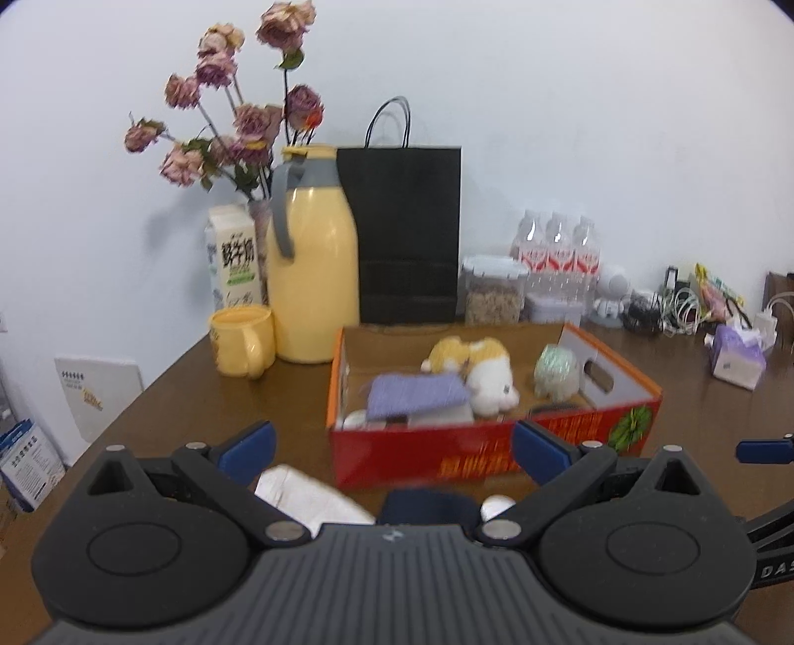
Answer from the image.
With axes x forward, y right, z up, give the vector in m that goes from the camera to the yellow mug. -> (0.462, -0.203, -0.001)
in camera coordinates (x forward, y right, z up), what is the position of the yellow jug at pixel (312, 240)? use m. -> (0.479, -0.110, 0.122)
Assuming the axes x forward, y right, z up, what is the location of the purple pouch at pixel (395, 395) in m relative to the camera? -> (0.362, 0.001, -0.063)
in camera coordinates (x forward, y right, z up), what is the position of the plush toy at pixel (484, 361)? use m. -> (0.430, 0.105, -0.035)
